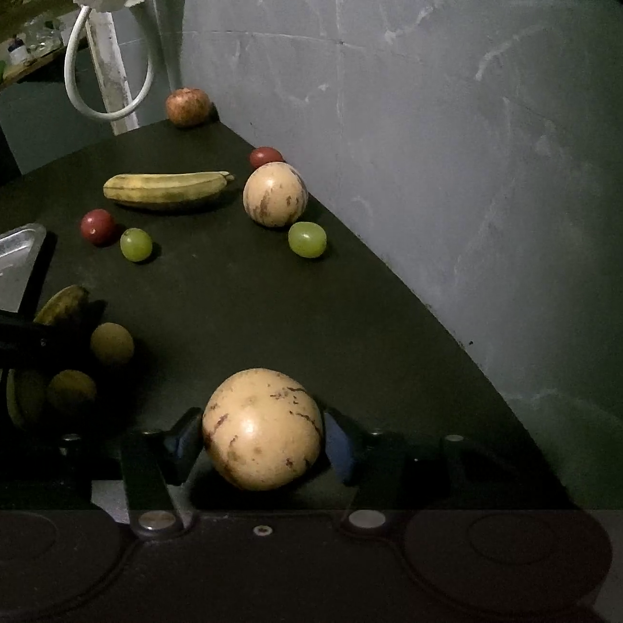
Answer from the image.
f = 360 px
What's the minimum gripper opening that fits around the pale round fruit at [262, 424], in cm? The pale round fruit at [262, 424] has a width of 4.6cm.
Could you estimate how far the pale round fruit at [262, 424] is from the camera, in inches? Relative to the camera, the pale round fruit at [262, 424] sits at a depth of 5.1in.
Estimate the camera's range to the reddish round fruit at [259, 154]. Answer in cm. The camera sees the reddish round fruit at [259, 154] at a depth of 31.4cm.
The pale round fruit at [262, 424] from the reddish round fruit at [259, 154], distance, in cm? As the crow flies, the pale round fruit at [262, 424] to the reddish round fruit at [259, 154] is 27.5cm.
